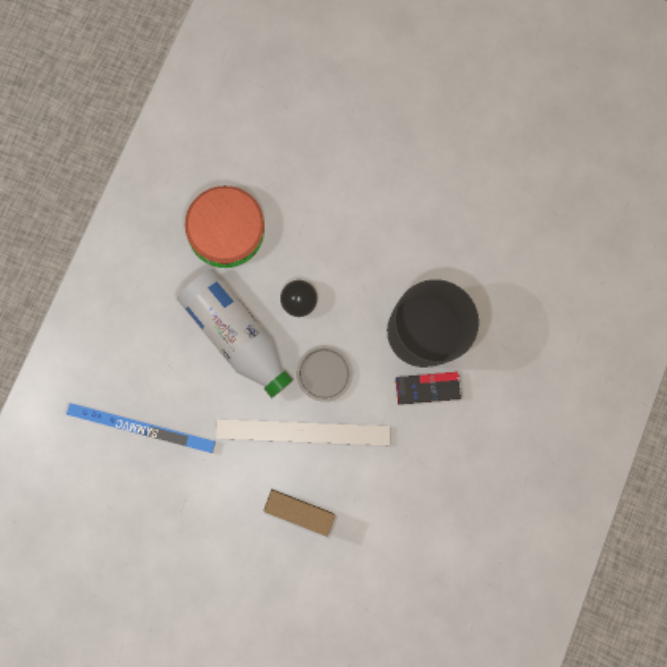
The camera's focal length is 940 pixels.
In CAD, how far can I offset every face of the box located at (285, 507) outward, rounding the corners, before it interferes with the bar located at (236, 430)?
roughly 49mm
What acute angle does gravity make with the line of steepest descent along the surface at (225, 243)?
roughly 90 deg
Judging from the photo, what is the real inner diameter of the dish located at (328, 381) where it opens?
roughly 52mm
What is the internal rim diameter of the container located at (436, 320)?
roughly 80mm
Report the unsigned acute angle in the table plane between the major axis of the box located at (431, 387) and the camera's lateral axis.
roughly 6 deg
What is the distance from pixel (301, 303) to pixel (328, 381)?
roughly 90mm
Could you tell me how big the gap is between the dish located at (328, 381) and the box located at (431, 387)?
roughly 46mm
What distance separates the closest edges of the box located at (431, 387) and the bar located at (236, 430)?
roughly 25mm
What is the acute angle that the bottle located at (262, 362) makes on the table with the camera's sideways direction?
roughly 50 deg
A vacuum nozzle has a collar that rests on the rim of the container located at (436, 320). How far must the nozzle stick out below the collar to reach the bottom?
roughly 76mm
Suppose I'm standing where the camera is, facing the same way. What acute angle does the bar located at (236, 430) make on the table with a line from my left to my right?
roughly 2 deg
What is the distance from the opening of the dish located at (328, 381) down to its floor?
roughly 8mm
